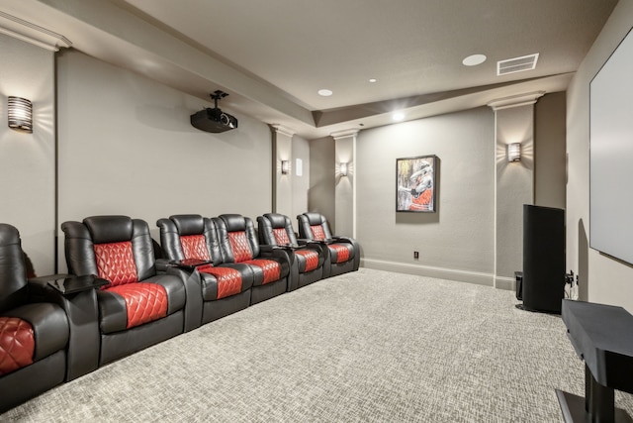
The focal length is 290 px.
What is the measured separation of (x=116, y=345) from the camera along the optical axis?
88.0 inches

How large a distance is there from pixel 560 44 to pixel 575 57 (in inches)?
18.0

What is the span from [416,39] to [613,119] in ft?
6.11

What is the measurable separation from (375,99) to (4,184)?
4707mm

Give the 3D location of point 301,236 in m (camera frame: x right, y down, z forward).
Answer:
(-0.29, 0.47, 5.48)

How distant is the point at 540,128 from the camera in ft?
13.7

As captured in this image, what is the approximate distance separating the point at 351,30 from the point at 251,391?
130 inches

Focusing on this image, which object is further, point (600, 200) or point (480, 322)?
point (480, 322)

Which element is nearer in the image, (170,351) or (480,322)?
(170,351)

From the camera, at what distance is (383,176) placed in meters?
5.62

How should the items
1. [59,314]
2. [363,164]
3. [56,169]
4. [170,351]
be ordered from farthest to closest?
1. [363,164]
2. [56,169]
3. [170,351]
4. [59,314]

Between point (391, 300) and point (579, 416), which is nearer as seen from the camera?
point (579, 416)

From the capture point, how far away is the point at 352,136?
596cm

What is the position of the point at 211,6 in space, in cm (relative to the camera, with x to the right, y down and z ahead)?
(-96, -186, 260)

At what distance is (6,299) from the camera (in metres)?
2.04

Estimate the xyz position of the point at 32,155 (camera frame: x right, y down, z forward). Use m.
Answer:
(-2.62, -0.52, 2.64)

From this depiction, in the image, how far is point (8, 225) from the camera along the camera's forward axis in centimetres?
220

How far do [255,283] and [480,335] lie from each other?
2.45 meters

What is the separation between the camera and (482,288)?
436 centimetres

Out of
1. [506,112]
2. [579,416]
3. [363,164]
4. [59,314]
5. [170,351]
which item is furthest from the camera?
[363,164]

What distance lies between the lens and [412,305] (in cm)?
356

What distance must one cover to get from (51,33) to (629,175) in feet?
15.1

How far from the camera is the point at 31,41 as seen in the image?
8.50ft
